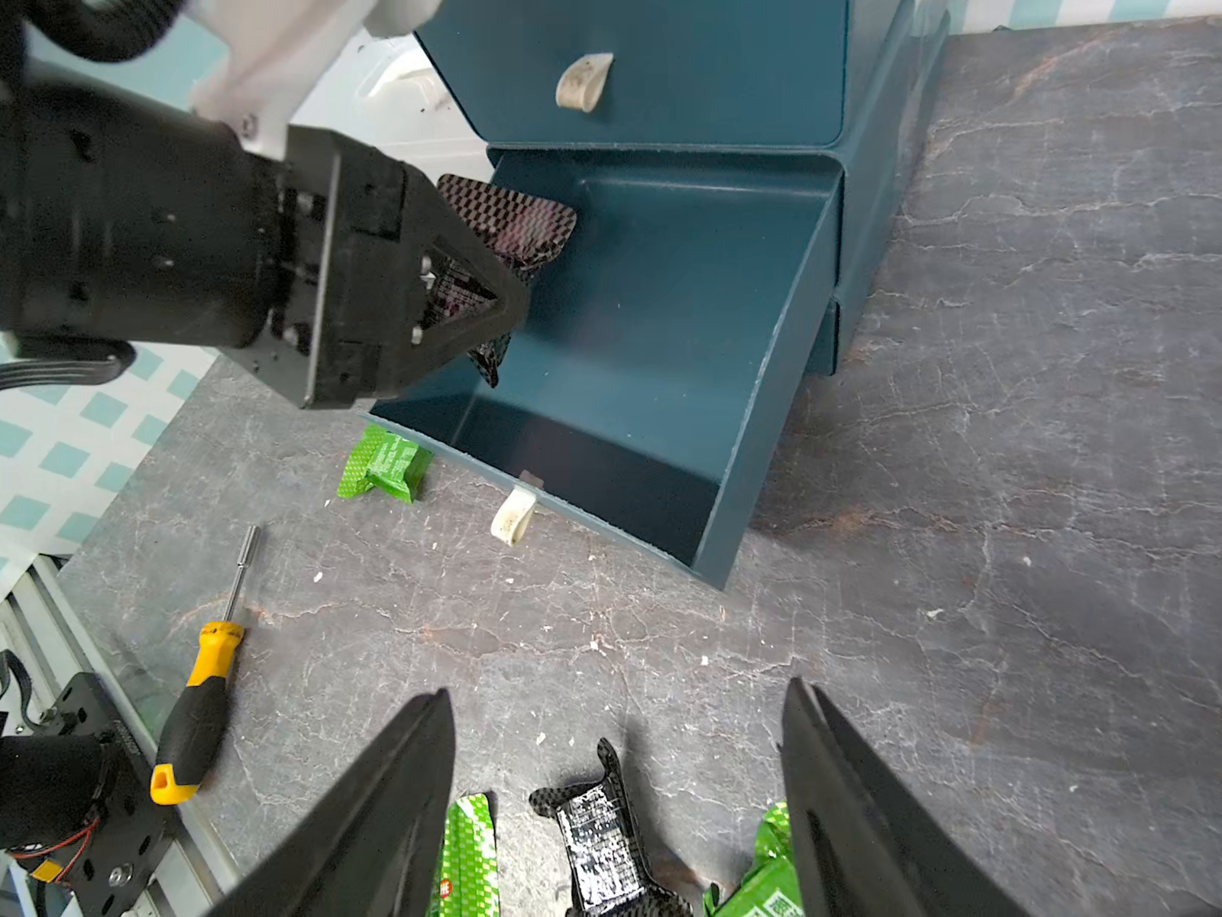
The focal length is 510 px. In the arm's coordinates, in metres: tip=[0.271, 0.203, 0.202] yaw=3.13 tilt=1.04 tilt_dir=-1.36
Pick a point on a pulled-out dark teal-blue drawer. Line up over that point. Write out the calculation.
Pulled-out dark teal-blue drawer: pixel (657, 354)
Going straight down, the gripper lands at: (749, 757)
Offset right in the image ≈ -0.014 m
Offset up in the image ≈ 0.170 m
Image right, in the arm's axes = (cos(yaw), sin(yaw)) = (cos(3.13), sin(3.13)) = (-1.000, 0.012)
Image up, in the arm's axes = (-sin(yaw), cos(yaw)) = (-0.012, -1.000)
Move = offset right × image right + offset up × image up = -0.014 × (-1.000, 0.012) + 0.170 × (-0.012, -1.000) = (0.012, -0.170) m
Goal = tip + move = (0.271, 0.203) + (0.012, -0.170) = (0.283, 0.033) m
Length of the move = √(0.012² + (-0.170)²) = 0.170 m
Lined up to begin with (within 0.02 m)? 0.170 ≥ 0.02, so no
